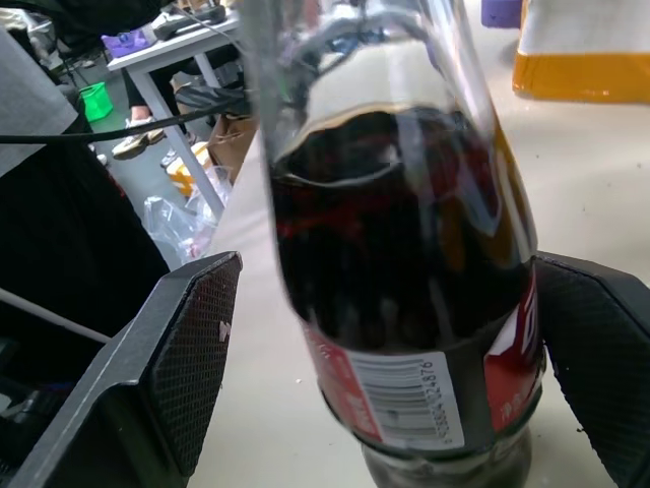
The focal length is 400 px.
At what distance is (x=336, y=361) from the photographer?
0.225 feet

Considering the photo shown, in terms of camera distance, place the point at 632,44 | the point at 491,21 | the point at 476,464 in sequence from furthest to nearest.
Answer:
the point at 491,21 > the point at 632,44 > the point at 476,464

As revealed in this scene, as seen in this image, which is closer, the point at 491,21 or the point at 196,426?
the point at 196,426

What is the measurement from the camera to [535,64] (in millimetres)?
274

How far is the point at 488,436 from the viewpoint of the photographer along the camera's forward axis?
74 mm

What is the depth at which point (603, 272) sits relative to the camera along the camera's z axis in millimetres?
72

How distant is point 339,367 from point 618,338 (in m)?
0.046

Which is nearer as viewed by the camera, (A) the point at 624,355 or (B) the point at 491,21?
(A) the point at 624,355

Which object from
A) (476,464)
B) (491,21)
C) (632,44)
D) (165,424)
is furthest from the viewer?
(491,21)

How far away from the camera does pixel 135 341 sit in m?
0.062

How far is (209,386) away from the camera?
76 mm

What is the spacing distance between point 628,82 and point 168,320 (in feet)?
1.002

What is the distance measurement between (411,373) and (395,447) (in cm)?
2.2

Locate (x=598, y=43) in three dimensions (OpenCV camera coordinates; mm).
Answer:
(173, -124, 248)

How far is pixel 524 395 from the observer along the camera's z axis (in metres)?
0.075

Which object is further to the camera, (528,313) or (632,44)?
(632,44)

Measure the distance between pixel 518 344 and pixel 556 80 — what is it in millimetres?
272

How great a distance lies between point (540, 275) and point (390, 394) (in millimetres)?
45

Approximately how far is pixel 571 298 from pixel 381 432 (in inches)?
1.75

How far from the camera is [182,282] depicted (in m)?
0.075

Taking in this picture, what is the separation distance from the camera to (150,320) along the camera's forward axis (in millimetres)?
66

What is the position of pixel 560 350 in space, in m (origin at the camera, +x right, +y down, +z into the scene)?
(0.048, 0.022, 0.080)

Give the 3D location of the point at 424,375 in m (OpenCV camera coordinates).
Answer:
(0.017, 0.022, 0.065)
